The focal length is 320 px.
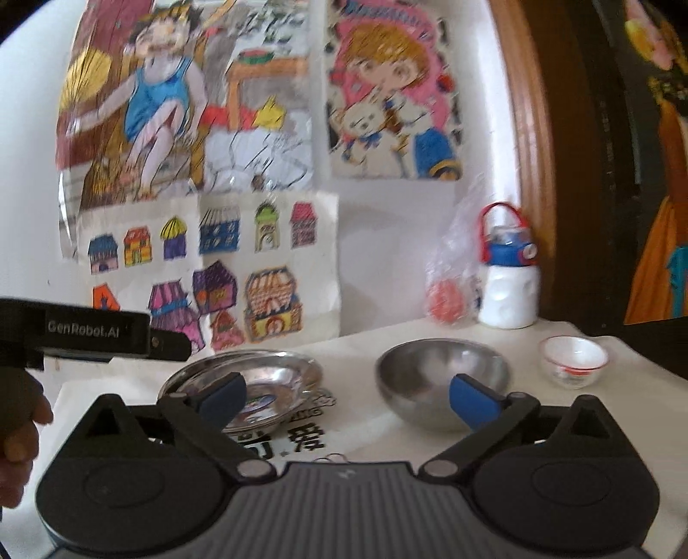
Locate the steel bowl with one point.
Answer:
(443, 379)

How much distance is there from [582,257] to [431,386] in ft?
1.581

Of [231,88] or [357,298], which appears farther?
[357,298]

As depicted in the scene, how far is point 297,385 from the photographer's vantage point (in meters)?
0.312

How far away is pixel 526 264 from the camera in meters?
0.429

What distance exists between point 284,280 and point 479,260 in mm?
288

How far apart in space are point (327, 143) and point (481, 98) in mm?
358

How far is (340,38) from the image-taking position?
1.252 feet

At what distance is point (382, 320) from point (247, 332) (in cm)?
21.9

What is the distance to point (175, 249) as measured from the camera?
37.1 centimetres

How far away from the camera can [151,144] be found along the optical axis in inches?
12.74

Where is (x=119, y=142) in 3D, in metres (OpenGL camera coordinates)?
(-0.302, 0.207, -0.302)

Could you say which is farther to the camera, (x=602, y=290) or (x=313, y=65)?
(x=602, y=290)

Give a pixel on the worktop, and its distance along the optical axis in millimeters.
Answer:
(370,447), 251 millimeters

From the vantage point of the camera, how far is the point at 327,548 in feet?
0.118

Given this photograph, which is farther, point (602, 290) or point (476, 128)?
point (602, 290)

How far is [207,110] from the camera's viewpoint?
1.127 ft

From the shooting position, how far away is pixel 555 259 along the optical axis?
0.475m

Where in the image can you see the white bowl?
[574,359]

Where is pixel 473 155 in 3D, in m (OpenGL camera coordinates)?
(0.237, 0.270, -0.529)
